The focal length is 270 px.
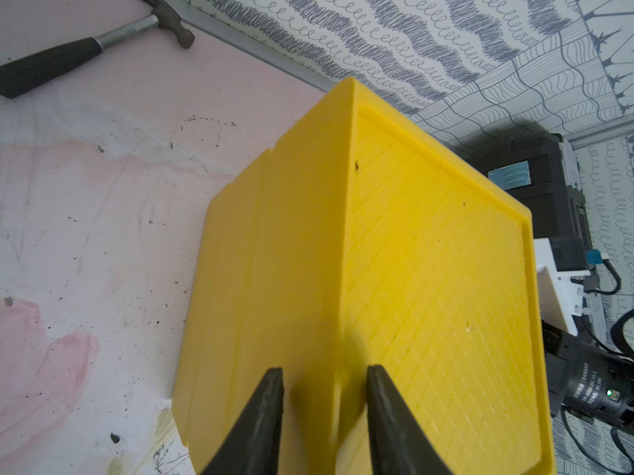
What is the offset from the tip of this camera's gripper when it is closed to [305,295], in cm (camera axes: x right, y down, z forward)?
(-0.7, -2.9, 0.1)

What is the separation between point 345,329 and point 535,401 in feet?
0.54

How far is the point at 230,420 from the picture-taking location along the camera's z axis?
12.5 centimetres

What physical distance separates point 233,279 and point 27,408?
18.5 cm

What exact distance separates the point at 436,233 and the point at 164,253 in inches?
9.49

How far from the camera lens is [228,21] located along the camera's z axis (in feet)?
1.06

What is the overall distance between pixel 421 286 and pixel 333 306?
51 millimetres

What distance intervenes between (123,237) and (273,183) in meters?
0.18

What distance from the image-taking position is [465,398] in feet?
0.41

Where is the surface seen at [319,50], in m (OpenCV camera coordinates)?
(0.005, -0.240, 0.360)

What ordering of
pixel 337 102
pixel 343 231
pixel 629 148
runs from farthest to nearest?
pixel 629 148, pixel 337 102, pixel 343 231

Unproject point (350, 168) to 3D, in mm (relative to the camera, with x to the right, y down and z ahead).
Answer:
(12, -23, 95)

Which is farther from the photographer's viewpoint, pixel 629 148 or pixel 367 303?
pixel 629 148

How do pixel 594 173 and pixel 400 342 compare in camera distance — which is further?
pixel 594 173

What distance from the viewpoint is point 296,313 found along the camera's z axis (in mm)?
99

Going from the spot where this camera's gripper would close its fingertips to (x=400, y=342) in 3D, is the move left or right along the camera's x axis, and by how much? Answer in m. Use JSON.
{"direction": "right", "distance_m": 0.029}

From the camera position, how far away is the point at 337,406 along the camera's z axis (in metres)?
0.08

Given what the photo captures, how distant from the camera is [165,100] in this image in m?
0.28

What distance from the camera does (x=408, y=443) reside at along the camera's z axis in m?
0.06

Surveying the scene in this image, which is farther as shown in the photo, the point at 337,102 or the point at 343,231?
the point at 337,102

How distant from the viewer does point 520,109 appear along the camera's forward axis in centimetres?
46.9

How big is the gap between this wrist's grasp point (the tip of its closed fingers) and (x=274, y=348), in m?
0.02

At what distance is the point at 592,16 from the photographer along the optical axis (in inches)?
11.93

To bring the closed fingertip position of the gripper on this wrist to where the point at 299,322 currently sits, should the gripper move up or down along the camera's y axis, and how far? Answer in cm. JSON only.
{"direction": "up", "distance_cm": 2.0}

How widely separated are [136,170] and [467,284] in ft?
0.94

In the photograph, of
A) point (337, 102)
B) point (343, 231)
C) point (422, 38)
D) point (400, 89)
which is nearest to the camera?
point (343, 231)

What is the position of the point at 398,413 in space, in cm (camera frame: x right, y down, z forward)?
(2.2, 4.4, 7.1)
